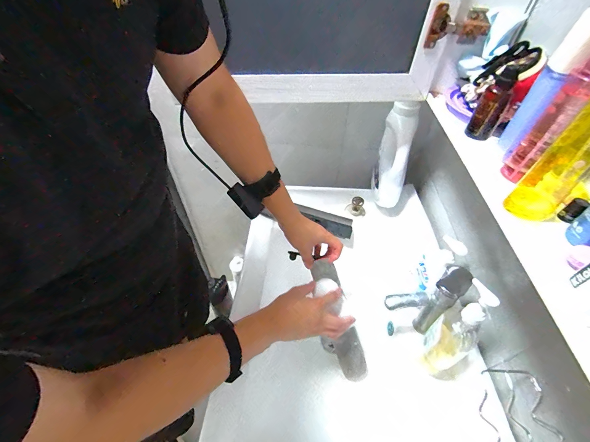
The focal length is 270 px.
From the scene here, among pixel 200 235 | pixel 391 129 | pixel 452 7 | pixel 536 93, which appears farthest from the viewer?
pixel 200 235

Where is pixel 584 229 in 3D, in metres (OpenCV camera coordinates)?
(0.277, 0.008, 0.257)

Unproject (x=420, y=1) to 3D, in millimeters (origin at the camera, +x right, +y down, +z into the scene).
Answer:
(194, -341, 417)

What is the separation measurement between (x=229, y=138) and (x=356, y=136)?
0.447 metres

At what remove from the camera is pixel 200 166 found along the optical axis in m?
0.943

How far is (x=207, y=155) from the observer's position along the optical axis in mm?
901

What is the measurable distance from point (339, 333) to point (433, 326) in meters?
0.168

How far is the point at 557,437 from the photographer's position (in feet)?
1.117

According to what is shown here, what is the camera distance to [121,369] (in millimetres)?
306

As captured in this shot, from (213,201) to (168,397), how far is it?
80.9cm

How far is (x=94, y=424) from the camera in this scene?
25.4 centimetres

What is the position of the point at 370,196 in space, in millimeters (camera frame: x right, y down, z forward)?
(225, -74, 802)

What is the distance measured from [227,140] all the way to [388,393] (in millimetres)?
598

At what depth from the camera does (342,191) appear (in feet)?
2.675

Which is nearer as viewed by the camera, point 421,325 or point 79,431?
point 79,431

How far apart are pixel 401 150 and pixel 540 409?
51.8cm

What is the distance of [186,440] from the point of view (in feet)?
3.157

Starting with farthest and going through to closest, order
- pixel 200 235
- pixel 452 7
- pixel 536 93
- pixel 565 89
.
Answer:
1. pixel 200 235
2. pixel 452 7
3. pixel 536 93
4. pixel 565 89

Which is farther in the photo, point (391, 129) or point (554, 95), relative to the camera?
point (391, 129)

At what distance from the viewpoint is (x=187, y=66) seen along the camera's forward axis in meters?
0.358

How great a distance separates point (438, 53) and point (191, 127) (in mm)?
718

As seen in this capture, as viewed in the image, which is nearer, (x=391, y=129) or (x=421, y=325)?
(x=421, y=325)

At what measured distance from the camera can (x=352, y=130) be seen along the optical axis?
775 millimetres
